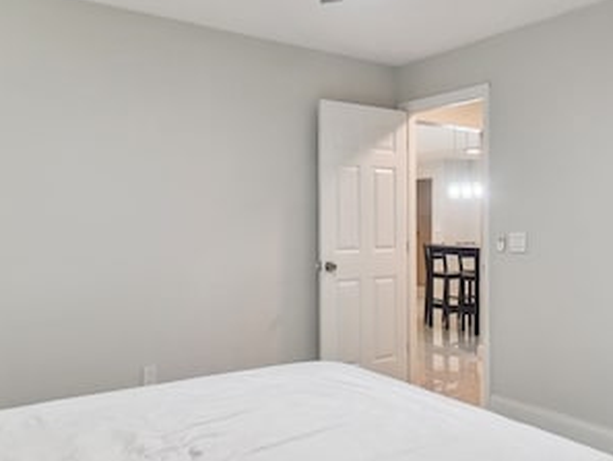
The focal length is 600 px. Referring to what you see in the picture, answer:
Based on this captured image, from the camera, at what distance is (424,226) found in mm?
10714

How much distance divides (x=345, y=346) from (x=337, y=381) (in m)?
1.80

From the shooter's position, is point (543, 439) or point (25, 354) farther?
point (25, 354)

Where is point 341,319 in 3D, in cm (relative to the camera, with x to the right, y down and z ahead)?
(26, 60, 416)

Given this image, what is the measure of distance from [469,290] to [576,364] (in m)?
3.82

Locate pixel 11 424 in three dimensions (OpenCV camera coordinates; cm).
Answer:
(-92, 61, 203)

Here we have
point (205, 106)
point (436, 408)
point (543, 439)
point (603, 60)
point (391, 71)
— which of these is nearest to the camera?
point (543, 439)

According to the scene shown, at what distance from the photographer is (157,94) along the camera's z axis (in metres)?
3.59

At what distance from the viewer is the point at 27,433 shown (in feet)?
6.38

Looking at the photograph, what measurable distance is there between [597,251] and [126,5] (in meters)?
2.94

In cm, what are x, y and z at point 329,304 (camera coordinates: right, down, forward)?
(17, 50, 410)

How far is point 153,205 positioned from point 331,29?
1529 millimetres

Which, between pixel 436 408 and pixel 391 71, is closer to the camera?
pixel 436 408

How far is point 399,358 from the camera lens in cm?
447

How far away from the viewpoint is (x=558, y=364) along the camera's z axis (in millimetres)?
3449

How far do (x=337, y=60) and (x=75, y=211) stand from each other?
2066mm

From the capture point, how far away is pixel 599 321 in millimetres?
3214

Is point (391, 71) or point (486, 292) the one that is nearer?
point (486, 292)

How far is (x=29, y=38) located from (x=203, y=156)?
1095 millimetres

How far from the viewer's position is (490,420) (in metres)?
1.88

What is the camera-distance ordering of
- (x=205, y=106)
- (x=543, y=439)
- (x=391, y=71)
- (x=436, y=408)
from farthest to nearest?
(x=391, y=71) > (x=205, y=106) > (x=436, y=408) > (x=543, y=439)

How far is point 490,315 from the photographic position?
152 inches

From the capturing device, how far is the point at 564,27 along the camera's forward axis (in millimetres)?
3357
